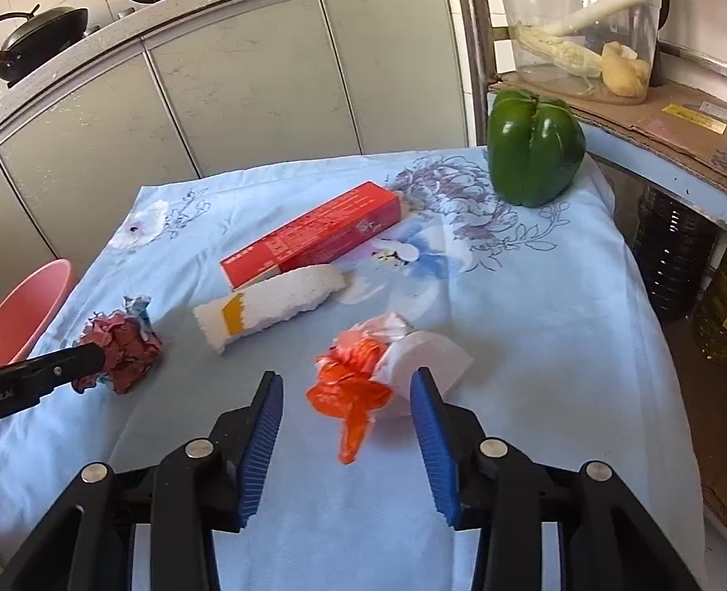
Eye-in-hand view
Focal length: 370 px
From this vantage point, how far off is the spot at x=191, y=200, in centimeters?
Answer:
37.7 cm.
What's the depth of the spot at x=401, y=435 in this frame, in centimeters?
Answer:
16.3 cm.
How far does the spot at x=116, y=461 lie from the point of view of this shot, in centimeters?
Answer:
16.9 cm.
what depth is the spot at x=235, y=453 at
I need it in centimeters.
Answer:
7.6 cm.
Tell me if the spot at x=280, y=461 is farther away than the spot at x=311, y=236.
Answer:
No.
Depth to the spot at x=472, y=336, please. I need it in centimeters.
Answer:
19.4 cm.
